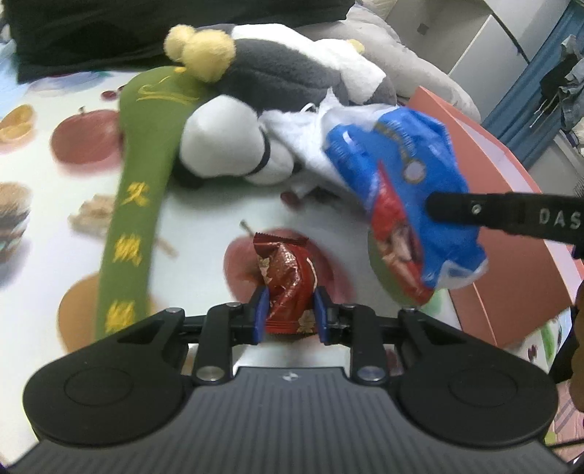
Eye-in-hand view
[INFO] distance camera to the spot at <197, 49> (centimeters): 17.8
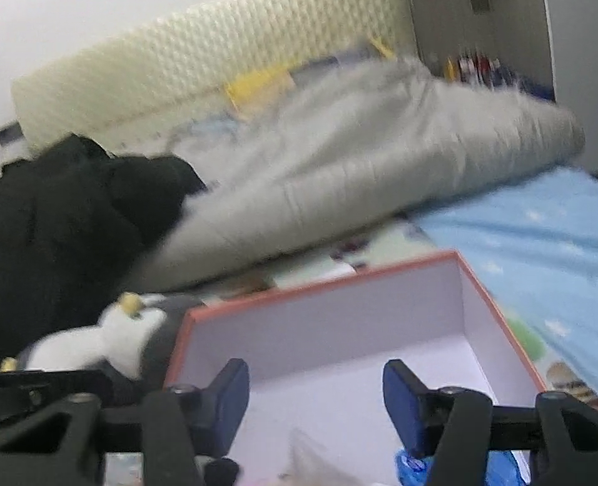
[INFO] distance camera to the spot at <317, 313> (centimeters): 50.7
